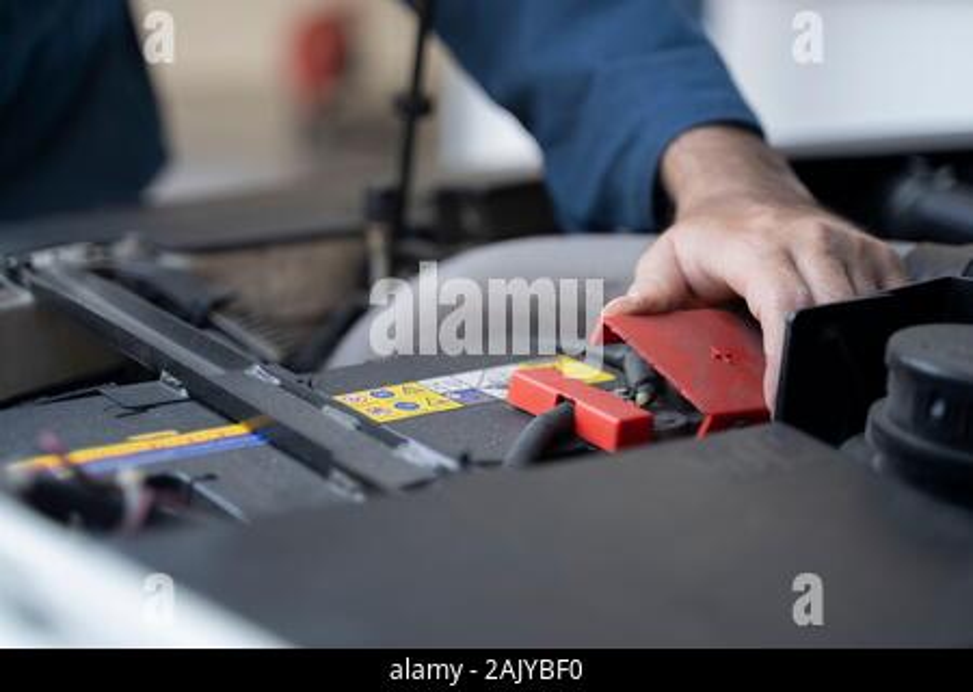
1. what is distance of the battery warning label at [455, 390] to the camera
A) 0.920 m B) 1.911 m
A
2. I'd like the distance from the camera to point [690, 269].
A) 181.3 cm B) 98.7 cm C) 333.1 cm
B
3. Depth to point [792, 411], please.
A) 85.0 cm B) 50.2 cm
A
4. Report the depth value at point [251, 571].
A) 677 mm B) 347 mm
A
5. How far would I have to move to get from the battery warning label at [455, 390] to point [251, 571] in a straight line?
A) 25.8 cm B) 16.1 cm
A
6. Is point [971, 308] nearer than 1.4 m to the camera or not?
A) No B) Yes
B
